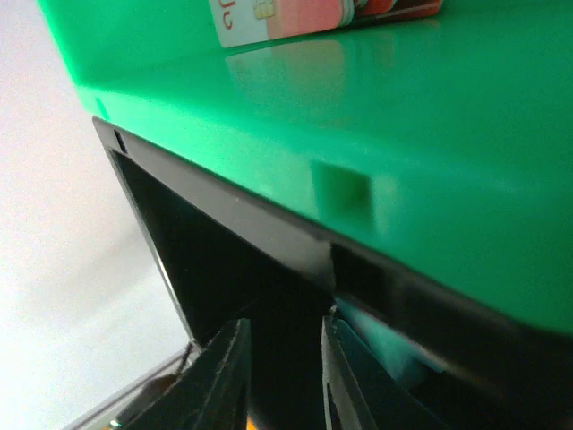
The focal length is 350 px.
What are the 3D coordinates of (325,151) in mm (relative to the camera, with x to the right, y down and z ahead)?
(4, -5, 31)

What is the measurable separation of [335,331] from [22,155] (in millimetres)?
547

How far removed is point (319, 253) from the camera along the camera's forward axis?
38 mm

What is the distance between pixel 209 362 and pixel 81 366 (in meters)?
0.720

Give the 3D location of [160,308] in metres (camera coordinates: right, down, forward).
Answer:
(-0.247, 0.193, 0.703)

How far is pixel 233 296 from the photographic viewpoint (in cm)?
17.2

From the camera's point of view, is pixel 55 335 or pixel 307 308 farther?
pixel 55 335

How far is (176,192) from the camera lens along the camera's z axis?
74 mm

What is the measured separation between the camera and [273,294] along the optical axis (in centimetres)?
18.2

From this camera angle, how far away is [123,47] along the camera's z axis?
110 millimetres

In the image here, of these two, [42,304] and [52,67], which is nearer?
[52,67]

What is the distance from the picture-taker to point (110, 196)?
56.6 cm

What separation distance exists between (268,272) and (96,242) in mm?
500

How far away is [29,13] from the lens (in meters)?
0.429

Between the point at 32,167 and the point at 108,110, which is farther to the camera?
the point at 32,167

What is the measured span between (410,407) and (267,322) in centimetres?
12.1

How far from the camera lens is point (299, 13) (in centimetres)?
8.1

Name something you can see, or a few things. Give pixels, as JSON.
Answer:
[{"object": "teal credit card", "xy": [386, 344]}]
